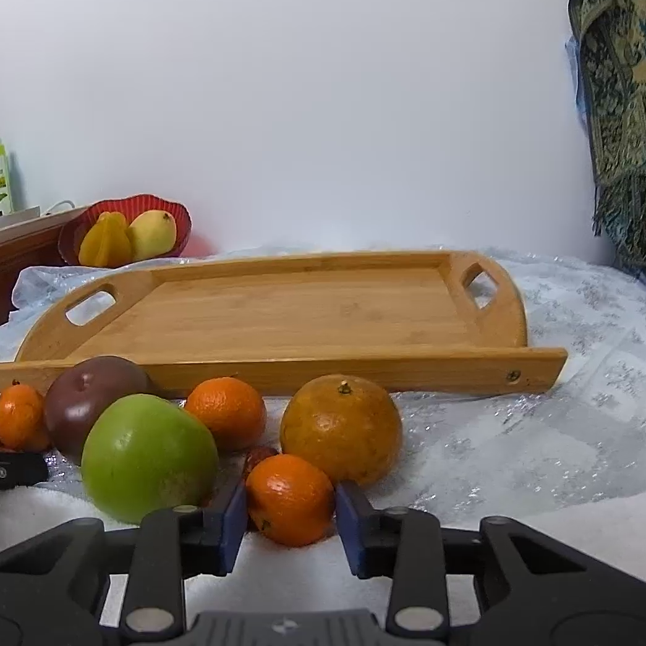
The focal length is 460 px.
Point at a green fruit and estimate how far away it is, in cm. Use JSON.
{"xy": [149, 455], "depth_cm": 16.6}
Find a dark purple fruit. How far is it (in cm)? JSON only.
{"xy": [87, 388], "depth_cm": 21.9}
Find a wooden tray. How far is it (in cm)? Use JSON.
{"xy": [400, 321], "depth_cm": 32.4}
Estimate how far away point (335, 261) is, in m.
0.46
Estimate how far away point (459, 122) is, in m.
0.64
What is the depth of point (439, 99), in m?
0.63
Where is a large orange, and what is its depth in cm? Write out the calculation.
Pixel: (341, 425)
Endpoints: (294, 396), (396, 458)
Apparent size = sqrt((396 - 294)^2 + (458 - 396)^2) = 119 px
Real size: about 5.0 cm
Distance from the camera = focal length * real size / apparent size = 460 * 5.0 / 119 = 19.3 cm
